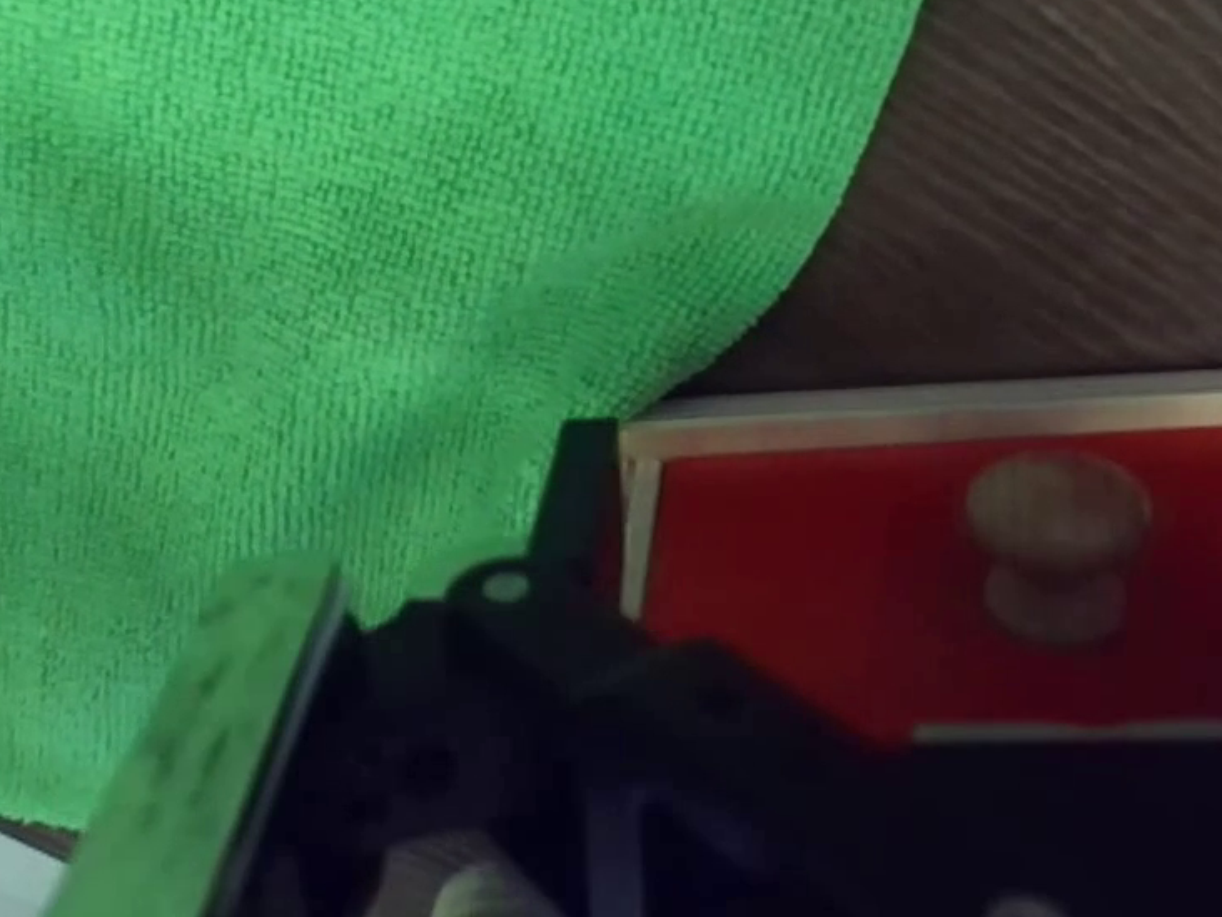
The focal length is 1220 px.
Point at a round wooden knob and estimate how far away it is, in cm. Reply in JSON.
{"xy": [1059, 523], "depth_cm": 17.7}
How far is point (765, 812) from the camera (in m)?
0.080
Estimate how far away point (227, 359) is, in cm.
21.6
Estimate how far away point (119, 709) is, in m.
0.244
